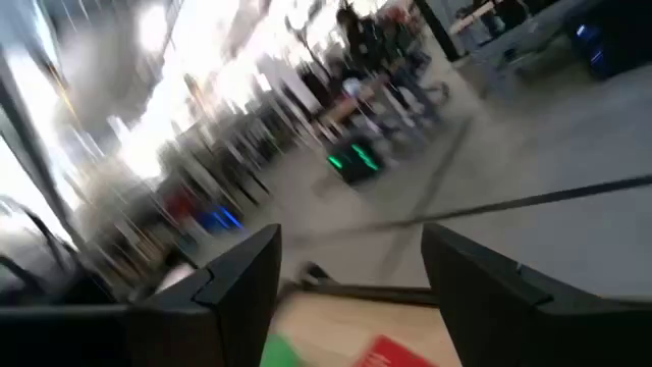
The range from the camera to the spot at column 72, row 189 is 4.03 m.
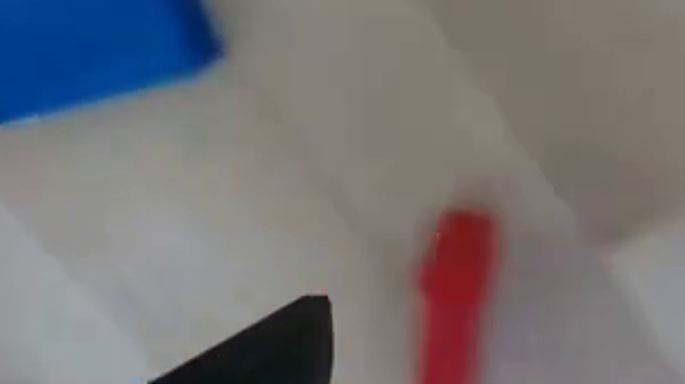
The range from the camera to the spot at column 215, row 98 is 0.20 m.
